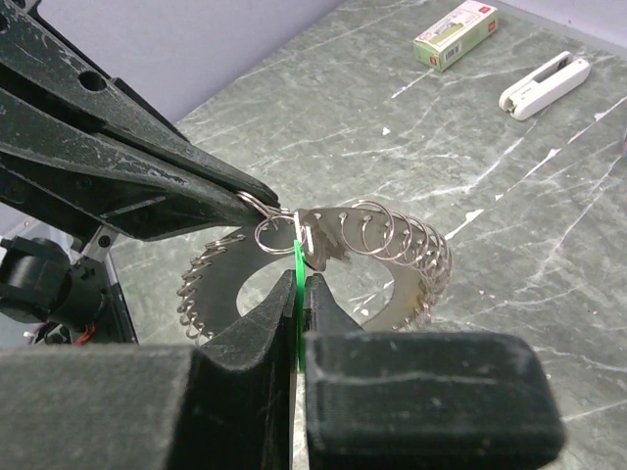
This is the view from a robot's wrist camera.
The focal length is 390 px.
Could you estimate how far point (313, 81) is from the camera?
64 centimeters or so.

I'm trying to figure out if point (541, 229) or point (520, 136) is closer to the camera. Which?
That would be point (541, 229).

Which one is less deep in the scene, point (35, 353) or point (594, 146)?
point (35, 353)

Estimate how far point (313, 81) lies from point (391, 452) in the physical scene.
I get 67 centimeters.

